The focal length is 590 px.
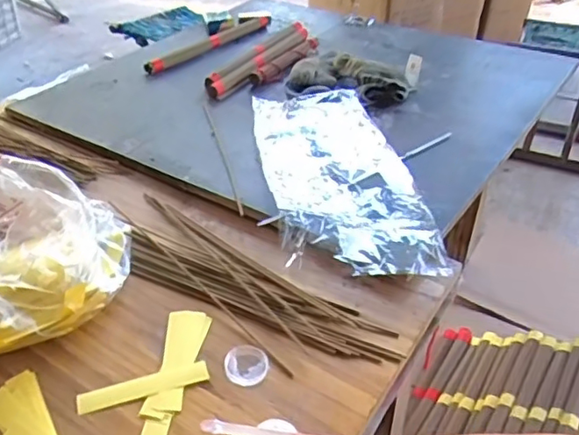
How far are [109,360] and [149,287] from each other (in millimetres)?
97

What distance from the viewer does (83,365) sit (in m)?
0.509

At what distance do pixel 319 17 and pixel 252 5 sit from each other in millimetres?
156

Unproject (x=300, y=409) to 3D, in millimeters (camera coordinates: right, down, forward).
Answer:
(8, 155, 487)

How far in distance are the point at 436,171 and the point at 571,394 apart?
1.282 feet

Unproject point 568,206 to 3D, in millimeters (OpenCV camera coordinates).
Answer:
(643, -28, 1435)

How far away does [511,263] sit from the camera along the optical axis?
1235 mm

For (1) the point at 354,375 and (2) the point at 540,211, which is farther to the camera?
(2) the point at 540,211

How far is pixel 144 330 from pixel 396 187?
33.1 cm

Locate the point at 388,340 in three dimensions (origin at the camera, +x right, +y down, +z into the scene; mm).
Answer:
(88, 110, 546)

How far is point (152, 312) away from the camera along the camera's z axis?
565 millimetres

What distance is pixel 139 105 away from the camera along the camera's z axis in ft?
2.886

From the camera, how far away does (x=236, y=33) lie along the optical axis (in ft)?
3.721

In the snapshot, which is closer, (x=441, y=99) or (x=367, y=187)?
(x=367, y=187)

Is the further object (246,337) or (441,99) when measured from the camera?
(441,99)

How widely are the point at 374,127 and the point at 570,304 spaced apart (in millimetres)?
625

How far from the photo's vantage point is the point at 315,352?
20.90 inches

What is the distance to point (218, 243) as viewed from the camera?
647mm

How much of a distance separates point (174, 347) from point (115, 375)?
5.7cm

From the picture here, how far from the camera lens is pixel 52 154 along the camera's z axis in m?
0.775

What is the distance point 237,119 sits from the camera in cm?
83.1

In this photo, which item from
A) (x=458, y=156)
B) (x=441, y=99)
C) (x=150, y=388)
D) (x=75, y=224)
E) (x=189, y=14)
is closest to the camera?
(x=150, y=388)

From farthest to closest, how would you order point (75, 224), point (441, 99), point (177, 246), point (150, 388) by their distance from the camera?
point (441, 99) → point (177, 246) → point (75, 224) → point (150, 388)
